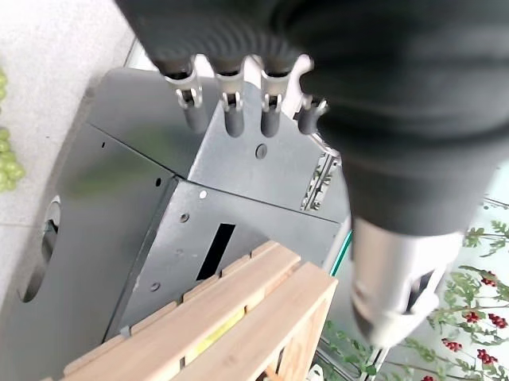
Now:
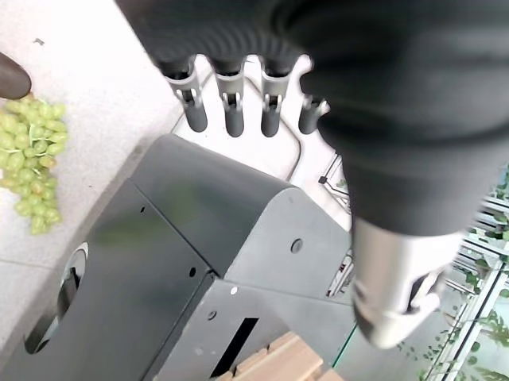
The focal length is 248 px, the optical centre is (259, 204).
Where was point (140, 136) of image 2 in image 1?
[88, 76]
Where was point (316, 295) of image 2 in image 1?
[291, 206]
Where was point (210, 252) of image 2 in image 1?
[172, 160]
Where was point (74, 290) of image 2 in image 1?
[55, 238]
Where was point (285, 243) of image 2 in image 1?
[249, 147]
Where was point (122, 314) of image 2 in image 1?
[102, 238]
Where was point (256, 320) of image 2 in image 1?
[233, 227]
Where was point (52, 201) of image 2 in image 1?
[8, 153]
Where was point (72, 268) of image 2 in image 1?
[50, 220]
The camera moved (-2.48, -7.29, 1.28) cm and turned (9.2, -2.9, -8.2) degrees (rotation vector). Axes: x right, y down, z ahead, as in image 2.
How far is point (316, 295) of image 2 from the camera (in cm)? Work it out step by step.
In image 1: (291, 206)
Lens distortion: small
With the camera's turn undone = (291, 206) rotated by (-9.2, 2.9, 8.2) degrees = (301, 252)
Disparity in y = 252 - 295 = -43 px
Pixels from centre = 252 - 204 = 48 px
Depth = (focal length * move down - pixels from centre * move ahead) / disparity = (248 * (-7.29) - 48 * 1.28) / (-43) = (-1807.92 - 61.44) / (-43) = -1869.36 / (-43) = 43.5 cm
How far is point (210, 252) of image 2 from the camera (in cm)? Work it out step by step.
In image 1: (172, 160)
Lens distortion: small
With the camera's turn undone = (172, 160) rotated by (-9.2, 2.9, 8.2) degrees = (191, 190)
Disparity in y = 190 - 252 = -62 px
Pixels from centre = 190 - 204 = -14 px
Depth = (focal length * move down - pixels from centre * move ahead) / disparity = (248 * (-7.29) - (-14) * 1.28) / (-62) = (-1807.92 - (-17.92)) / (-62) = -1790 / (-62) = 28.9 cm
